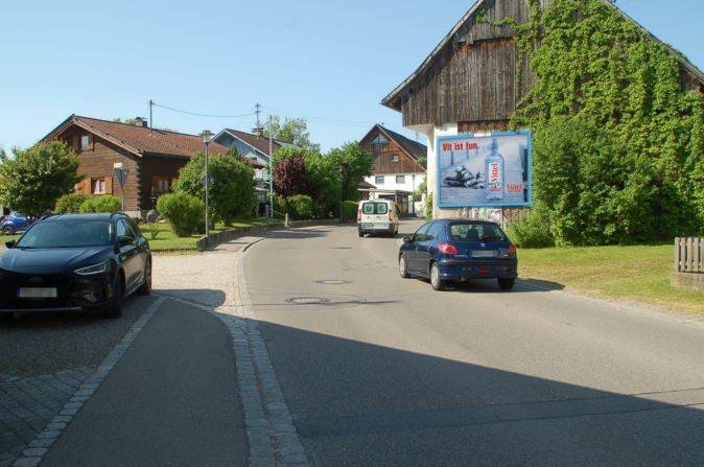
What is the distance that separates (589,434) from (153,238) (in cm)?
2580

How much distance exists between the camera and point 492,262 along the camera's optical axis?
44.8 ft

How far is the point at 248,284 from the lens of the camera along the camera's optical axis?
15.2 meters

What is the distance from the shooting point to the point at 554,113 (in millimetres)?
26264

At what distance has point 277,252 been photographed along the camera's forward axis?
989 inches

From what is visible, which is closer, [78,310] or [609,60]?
[78,310]

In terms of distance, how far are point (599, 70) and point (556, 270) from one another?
11.6 meters

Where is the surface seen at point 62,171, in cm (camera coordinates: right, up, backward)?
(-1435, 305, -3346)

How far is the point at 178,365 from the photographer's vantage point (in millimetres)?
7135

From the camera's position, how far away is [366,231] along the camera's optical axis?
1399 inches

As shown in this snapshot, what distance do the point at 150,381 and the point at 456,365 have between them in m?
3.10

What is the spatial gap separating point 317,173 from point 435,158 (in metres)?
25.6

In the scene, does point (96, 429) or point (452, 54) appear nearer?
point (96, 429)

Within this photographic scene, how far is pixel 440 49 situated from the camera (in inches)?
1121

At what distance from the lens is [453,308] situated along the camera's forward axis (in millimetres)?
11370

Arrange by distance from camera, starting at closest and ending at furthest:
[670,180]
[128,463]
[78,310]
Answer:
[128,463] → [78,310] → [670,180]

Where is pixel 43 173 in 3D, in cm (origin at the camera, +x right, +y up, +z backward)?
(-1490, 287, -3261)

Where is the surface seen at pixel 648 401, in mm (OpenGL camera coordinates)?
(2500, -1421, -5689)

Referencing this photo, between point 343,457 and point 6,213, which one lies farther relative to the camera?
point 6,213

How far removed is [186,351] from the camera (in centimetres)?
788

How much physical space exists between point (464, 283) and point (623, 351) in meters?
7.52

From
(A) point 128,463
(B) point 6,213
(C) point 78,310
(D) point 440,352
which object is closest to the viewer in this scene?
(A) point 128,463

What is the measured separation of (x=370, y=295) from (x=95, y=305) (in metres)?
5.40
